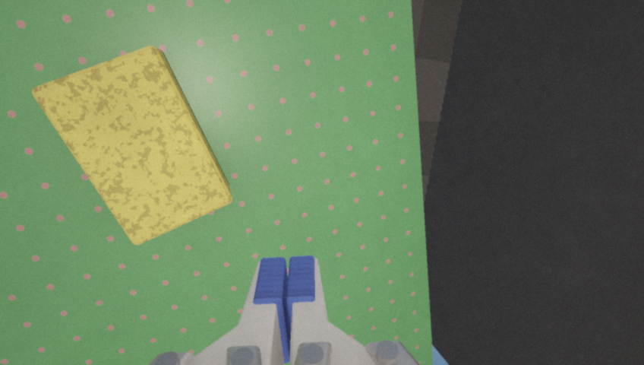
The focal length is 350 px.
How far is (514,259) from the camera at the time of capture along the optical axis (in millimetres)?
568

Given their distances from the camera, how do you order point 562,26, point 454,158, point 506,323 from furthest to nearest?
point 454,158, point 506,323, point 562,26

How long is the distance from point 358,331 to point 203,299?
14.8 centimetres

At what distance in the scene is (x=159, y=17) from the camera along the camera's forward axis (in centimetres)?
21.2

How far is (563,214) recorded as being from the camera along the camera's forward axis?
1.611 ft

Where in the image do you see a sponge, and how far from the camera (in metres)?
(137, 142), 0.197 metres

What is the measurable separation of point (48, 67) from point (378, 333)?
1.090ft

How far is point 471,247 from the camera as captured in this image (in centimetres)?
65.8

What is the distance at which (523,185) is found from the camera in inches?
21.76

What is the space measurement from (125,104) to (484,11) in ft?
2.13

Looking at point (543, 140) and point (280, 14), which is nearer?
point (280, 14)

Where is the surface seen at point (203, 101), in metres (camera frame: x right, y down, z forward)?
(-0.079, -0.054, 0.234)

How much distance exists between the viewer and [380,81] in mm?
268

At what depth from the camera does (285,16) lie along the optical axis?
234 millimetres

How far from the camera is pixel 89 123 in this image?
0.19 metres

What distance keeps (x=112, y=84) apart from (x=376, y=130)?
0.18 metres

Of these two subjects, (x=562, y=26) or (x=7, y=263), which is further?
(x=562, y=26)

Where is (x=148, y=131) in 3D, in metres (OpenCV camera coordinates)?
(-0.098, -0.029, 0.197)
